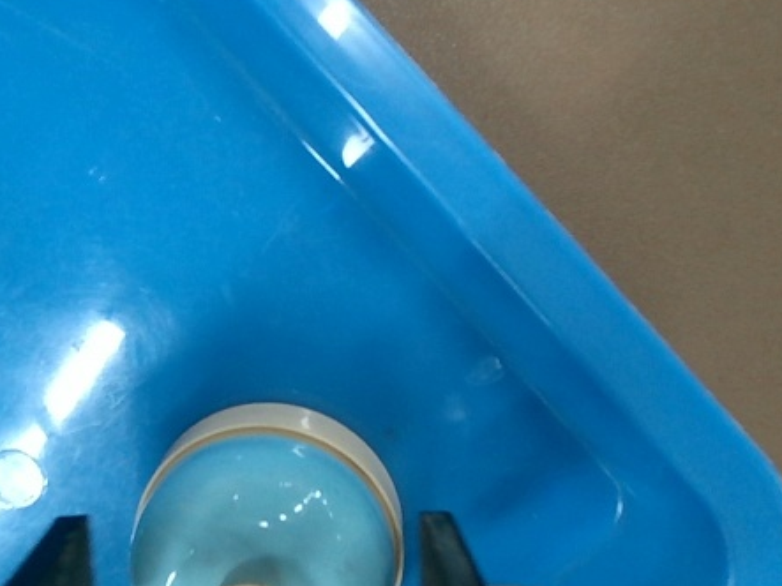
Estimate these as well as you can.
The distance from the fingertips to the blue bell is 26 mm.
